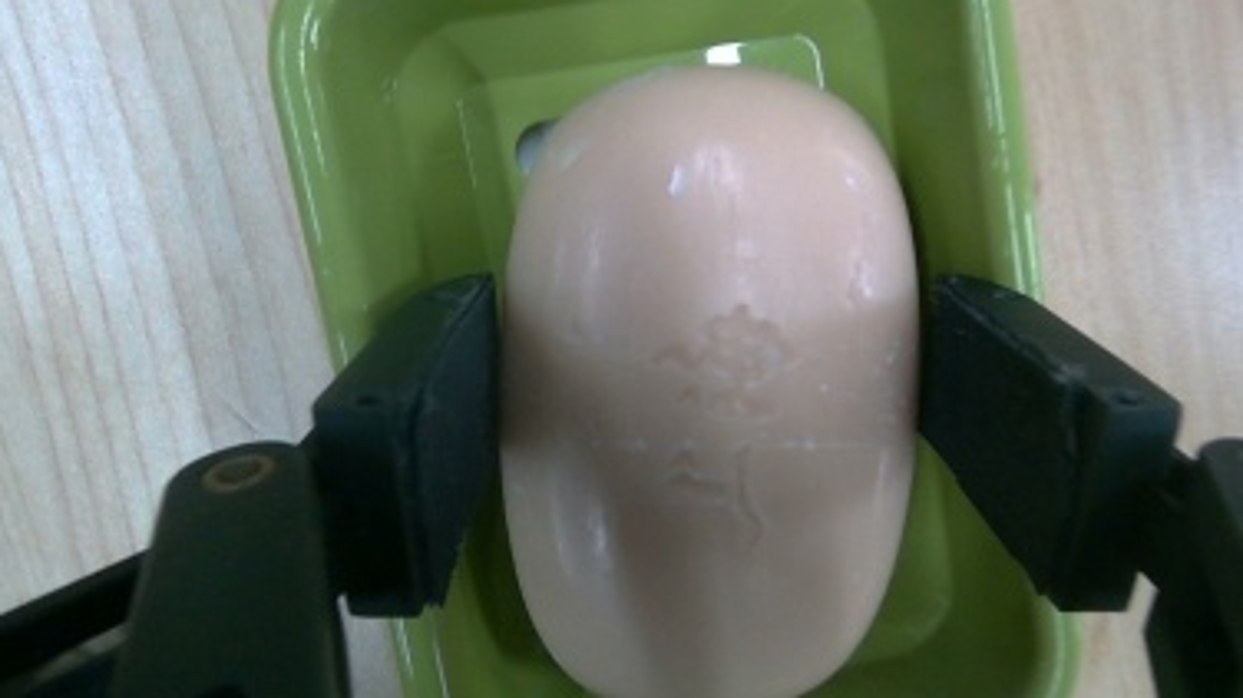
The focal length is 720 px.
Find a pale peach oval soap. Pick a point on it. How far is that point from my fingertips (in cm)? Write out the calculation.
Where the fingertips would meet: at (730, 345), depth ≈ 11.2 cm
Pale peach oval soap: at (712, 296), depth ≈ 7.4 cm
Ahead = object depth - fingertip depth = 7.4 - 11.2 = -3.8 cm
Right of the fingertips ≈ -0.5 cm
Down from the fingertips ≈ -0.7 cm
Total distance = √(ahead² + right² + down²) = √((-3.8)² + (-0.5)² + (-0.7)²) = 3.9 cm
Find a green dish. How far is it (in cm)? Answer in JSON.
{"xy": [467, 14], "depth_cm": 10.1}
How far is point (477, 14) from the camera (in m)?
0.101
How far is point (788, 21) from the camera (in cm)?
10.8
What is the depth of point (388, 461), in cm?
6.4
